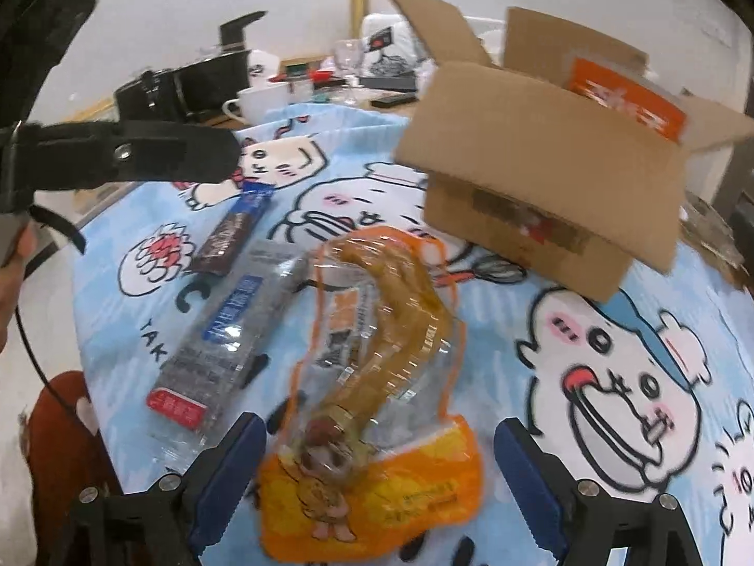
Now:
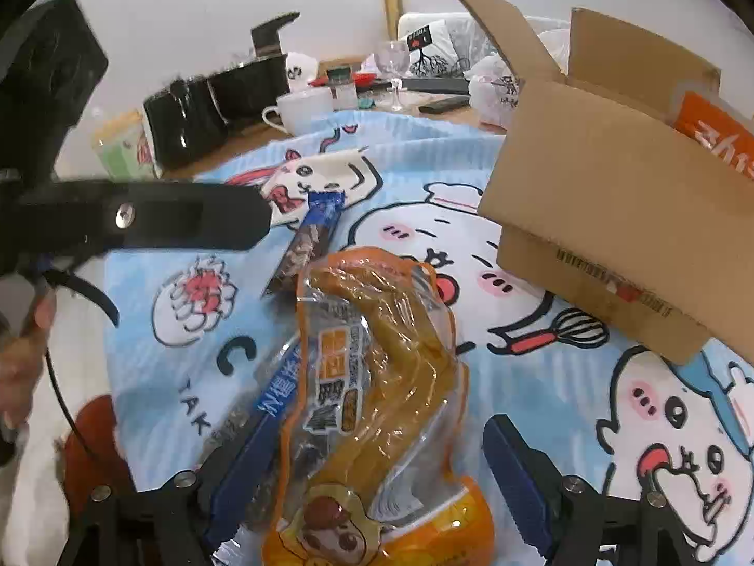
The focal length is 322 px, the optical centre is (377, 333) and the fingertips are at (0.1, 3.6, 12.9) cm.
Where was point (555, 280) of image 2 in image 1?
[474, 229]
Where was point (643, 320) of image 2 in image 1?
[559, 259]
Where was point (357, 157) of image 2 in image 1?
[307, 142]
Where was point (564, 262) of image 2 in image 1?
[479, 212]
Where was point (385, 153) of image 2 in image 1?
[332, 138]
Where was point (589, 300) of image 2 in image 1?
[505, 245]
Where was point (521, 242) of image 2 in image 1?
[441, 197]
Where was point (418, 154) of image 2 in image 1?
[361, 139]
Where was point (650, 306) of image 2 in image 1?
[564, 246]
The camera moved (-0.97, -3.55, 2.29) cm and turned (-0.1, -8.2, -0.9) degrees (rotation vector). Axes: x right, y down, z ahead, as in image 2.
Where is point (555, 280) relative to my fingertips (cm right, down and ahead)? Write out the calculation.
Match in image 1: (474, 229)
Lens distortion: noticeable, but triangulation still works here
With the camera's turn undone = (474, 229) rotated by (0.1, 8.2, 0.9) degrees = (529, 224)
Parallax in y = 224 - 280 = -56 px
Pixels from centre = 224 - 333 = -109 px
Depth = (focal length * move down - pixels from centre * move ahead) / parallax = (322 * (-3.55) - (-109) * 2.29) / (-56) = (-1143.1 - (-249.61)) / (-56) = -893.49 / (-56) = 16.0 cm
Right of the camera: about 10.1 cm
Down from the camera: about -3.0 cm
Offset = (right, down, depth) - fingertips = (10.1, -3.0, 16.0) - (0.1, 3.6, 12.9) = (10.0, -6.6, 3.1) cm
If I closed now, would that point be between the fingertips? no
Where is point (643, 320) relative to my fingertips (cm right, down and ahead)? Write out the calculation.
Match in image 1: (559, 259)
Lens distortion: too large to triangulate
Depth: about 12.7 cm
Right of the camera: about 14.2 cm
Down from the camera: about -0.7 cm
Offset = (right, down, depth) - fingertips = (14.2, -0.7, 12.7) - (0.1, 3.6, 12.9) = (14.1, -4.3, -0.2) cm
If I closed now, would that point be between the fingertips? no
